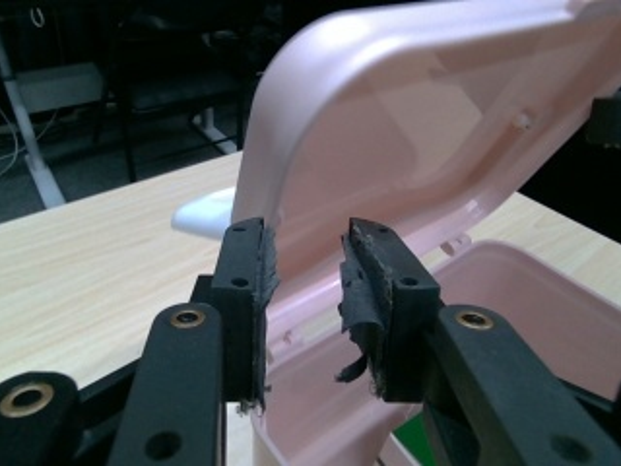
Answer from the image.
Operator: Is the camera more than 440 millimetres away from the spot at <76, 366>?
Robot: no
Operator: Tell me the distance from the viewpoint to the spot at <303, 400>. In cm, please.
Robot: 25.2
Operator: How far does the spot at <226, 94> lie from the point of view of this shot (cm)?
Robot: 135.7
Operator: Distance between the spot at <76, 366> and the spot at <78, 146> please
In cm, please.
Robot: 170.7
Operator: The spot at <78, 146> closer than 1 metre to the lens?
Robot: no
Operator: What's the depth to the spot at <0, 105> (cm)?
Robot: 158.2
